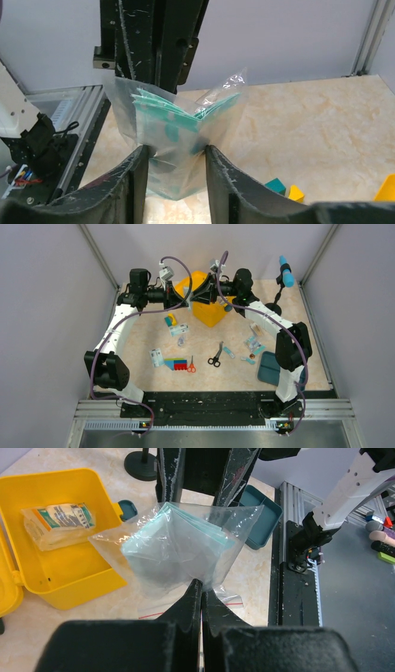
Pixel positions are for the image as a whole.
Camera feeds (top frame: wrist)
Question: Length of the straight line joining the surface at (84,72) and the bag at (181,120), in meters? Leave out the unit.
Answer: 0.723

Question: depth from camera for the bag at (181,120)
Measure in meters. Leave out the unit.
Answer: 0.132

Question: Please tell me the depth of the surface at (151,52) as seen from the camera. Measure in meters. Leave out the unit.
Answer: 0.158

